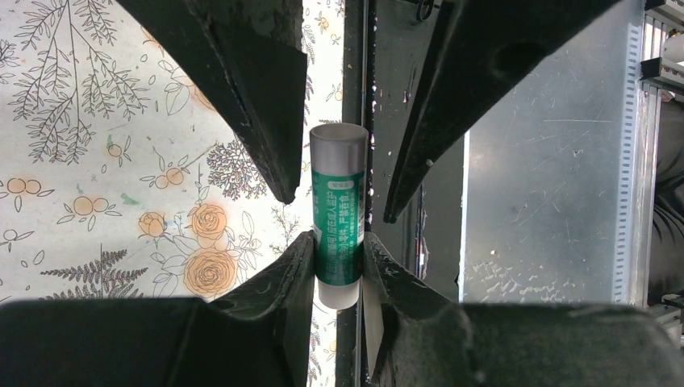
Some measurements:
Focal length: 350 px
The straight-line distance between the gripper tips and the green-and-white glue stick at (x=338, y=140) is 5.5 cm.
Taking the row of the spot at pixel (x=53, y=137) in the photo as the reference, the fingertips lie below it.
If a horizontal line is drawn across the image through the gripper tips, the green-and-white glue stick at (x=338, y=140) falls above it.
